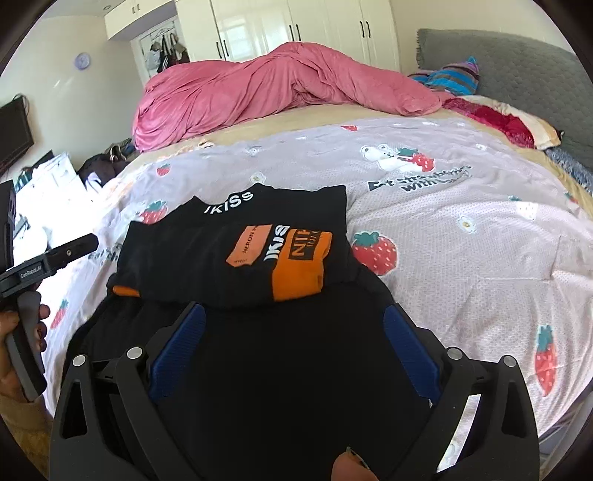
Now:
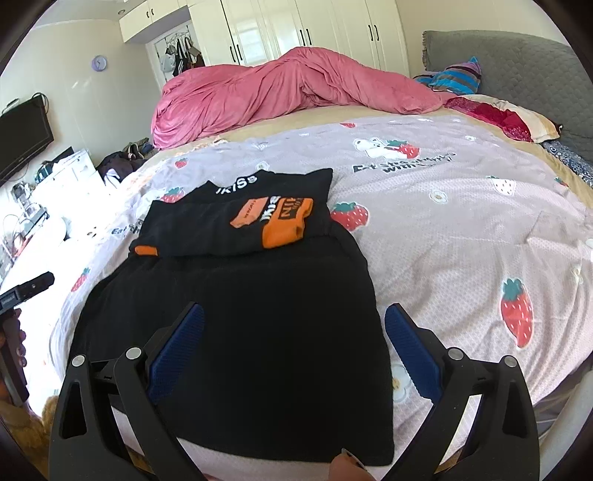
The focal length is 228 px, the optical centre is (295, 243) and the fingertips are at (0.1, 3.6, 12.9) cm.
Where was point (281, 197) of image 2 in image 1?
[289, 227]
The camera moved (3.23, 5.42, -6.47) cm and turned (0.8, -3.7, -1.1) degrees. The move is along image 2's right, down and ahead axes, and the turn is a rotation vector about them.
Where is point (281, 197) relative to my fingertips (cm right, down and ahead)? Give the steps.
Match in image 1: (289, 227)
Lens distortion: small
With the camera's turn undone = (289, 227) rotated by (-0.8, 3.7, 1.1) degrees = (304, 230)
Parallax in y = 230 − 197 = 33 px
Pixels from centre = 230 − 243 = -13 px
Depth = (focal length × move down − pixels from centre × move ahead) / parallax = (228 × 5.42 − (-13) × (-6.47)) / 33 = (1235.76 − 84.11) / 33 = 1151.65 / 33 = 34.9 cm
Right of the camera ≈ -2.2 cm
Down from the camera ≈ -7.2 cm
From the fingertips = (right, down, depth) − fingertips = (-2.2, -7.2, 34.9) − (0.1, 3.6, 12.9) = (-2.3, -10.8, 22.0) cm
Between the fingers? no
